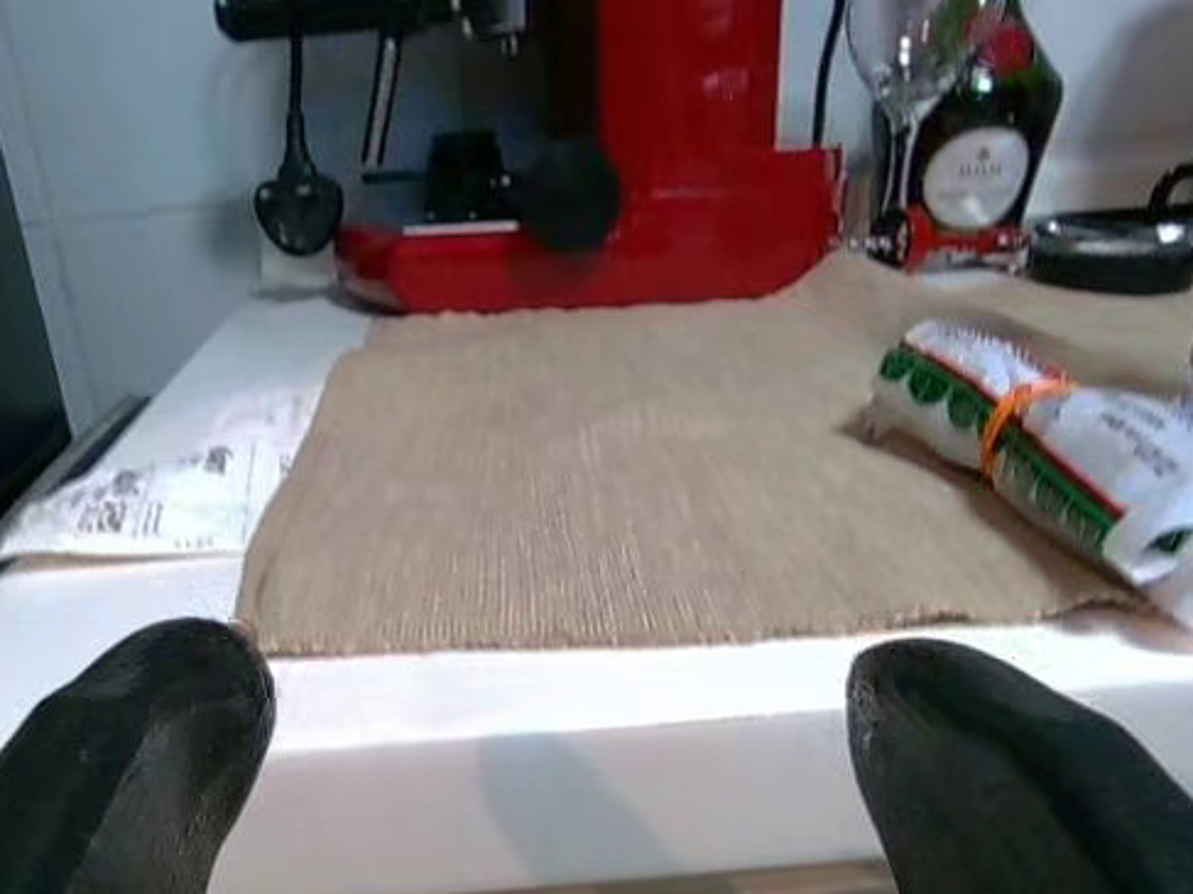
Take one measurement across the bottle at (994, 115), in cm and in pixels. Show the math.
Physical size ~ 6.4 cm
Edge pixels: (941, 98), (1048, 134)
Size in the image = sqrt((1048 - 941)**2 + (134 - 98)**2) = 113 px
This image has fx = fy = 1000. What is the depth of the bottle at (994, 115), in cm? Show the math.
Depth = focal length * physical size / size in the image = 1000 * 6.4 / 113 = 56.6 cm
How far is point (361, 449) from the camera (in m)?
0.30
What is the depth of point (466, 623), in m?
0.20
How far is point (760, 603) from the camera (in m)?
0.20
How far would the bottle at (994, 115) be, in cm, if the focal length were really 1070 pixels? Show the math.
Depth = focal length * physical size / size in the image = 1070 * 6.4 / 113 = 60.6 cm
